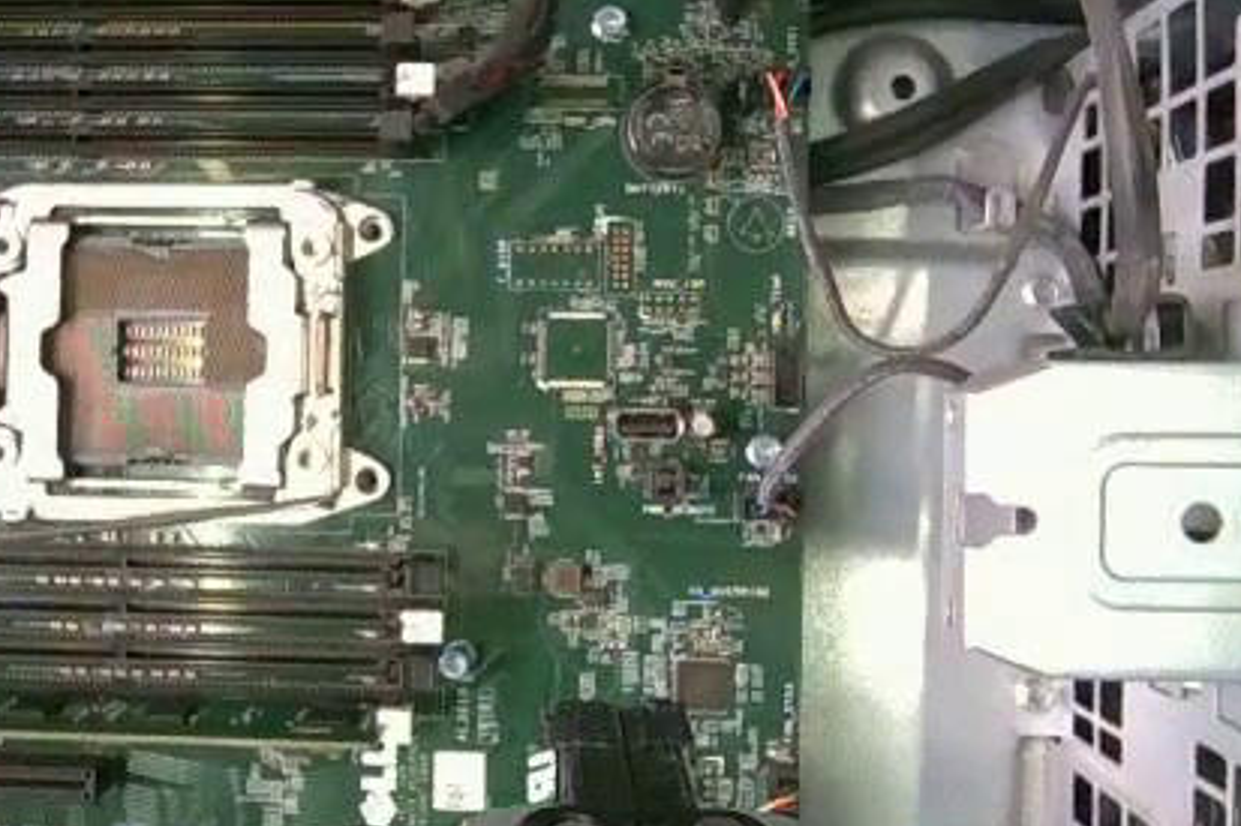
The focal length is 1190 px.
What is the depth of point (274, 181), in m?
0.27
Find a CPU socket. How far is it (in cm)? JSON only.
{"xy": [157, 337], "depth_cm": 26.5}
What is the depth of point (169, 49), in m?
0.26
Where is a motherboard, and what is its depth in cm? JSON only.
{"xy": [130, 452], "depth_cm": 26.4}
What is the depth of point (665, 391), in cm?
26.3
